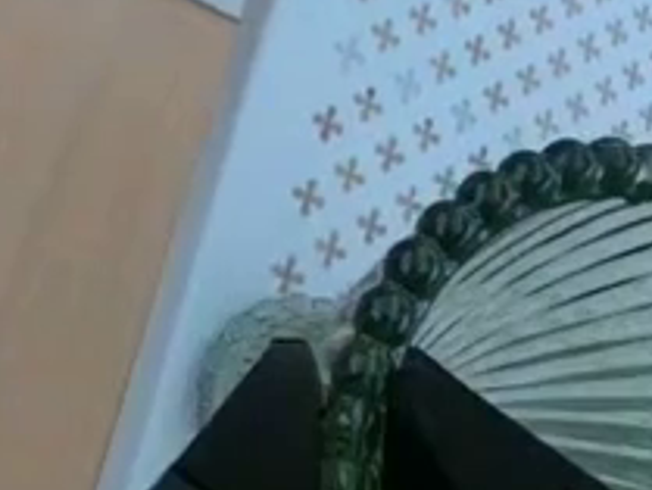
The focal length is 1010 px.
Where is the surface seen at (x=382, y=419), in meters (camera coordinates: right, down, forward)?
(0.005, 0.017, 0.097)

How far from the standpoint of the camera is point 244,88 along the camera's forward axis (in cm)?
19.3

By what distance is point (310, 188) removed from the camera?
19.9cm

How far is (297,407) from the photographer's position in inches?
3.46

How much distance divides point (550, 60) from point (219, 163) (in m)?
0.092

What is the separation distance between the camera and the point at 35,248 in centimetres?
32.3

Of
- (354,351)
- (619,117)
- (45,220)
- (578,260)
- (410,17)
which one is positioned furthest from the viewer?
(45,220)

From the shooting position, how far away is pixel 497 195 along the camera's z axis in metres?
0.118

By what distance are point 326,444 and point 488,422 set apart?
0.048 feet

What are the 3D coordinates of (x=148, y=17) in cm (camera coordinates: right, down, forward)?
(-6.3, -8.1, 35.3)

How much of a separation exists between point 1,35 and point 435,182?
0.177 m

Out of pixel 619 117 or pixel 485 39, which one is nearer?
pixel 485 39

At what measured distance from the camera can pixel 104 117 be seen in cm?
34.1

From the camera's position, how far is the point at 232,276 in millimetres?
187

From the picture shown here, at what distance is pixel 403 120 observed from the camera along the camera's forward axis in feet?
0.700

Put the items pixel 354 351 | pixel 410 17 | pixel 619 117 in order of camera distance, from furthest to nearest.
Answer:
1. pixel 619 117
2. pixel 410 17
3. pixel 354 351

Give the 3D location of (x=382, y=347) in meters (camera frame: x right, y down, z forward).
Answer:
(0.005, 0.010, 0.102)

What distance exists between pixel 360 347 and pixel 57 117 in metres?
0.255

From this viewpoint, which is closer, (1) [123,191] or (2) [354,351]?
(2) [354,351]

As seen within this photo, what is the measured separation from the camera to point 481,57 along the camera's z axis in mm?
227

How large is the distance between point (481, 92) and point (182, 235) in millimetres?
78

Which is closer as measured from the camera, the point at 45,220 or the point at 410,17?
the point at 410,17

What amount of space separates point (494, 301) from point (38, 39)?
242 mm
